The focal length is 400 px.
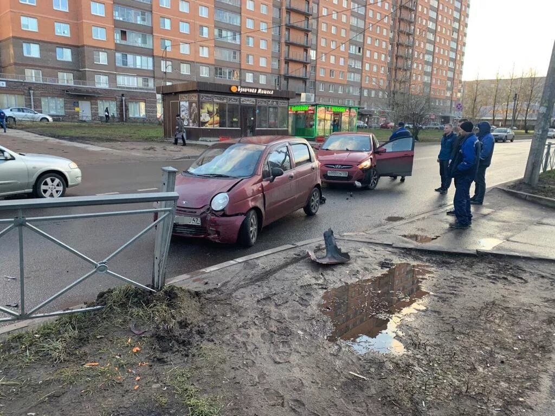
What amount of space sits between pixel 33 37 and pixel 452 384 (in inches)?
2320

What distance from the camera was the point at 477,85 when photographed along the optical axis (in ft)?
223

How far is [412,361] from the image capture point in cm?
313

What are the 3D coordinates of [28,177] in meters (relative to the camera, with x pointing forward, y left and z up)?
(8.43, 5.20, 0.63)

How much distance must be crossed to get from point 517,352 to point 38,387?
3551 millimetres

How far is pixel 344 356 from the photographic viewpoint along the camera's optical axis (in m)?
3.18

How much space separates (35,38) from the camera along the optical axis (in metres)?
48.5

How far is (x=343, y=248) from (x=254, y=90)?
77.1 ft

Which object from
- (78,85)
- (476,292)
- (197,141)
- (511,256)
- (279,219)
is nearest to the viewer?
(476,292)

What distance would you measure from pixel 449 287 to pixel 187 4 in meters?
62.5

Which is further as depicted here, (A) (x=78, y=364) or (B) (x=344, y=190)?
(B) (x=344, y=190)

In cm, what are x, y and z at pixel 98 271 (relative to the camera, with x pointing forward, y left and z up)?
(332, 148, -52)

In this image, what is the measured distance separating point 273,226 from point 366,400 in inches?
196

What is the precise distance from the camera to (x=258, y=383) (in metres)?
2.75

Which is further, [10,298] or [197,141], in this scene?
[197,141]

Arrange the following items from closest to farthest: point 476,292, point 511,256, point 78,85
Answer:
point 476,292, point 511,256, point 78,85

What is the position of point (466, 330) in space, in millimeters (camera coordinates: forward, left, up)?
(3617, -1696, -1102)

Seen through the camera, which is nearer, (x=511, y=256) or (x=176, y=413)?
(x=176, y=413)

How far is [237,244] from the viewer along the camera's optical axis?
616 cm

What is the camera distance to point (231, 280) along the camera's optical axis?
4527 mm

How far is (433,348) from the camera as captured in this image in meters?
3.31

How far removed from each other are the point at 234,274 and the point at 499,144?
40.5m

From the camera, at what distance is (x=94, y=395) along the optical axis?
8.21 feet
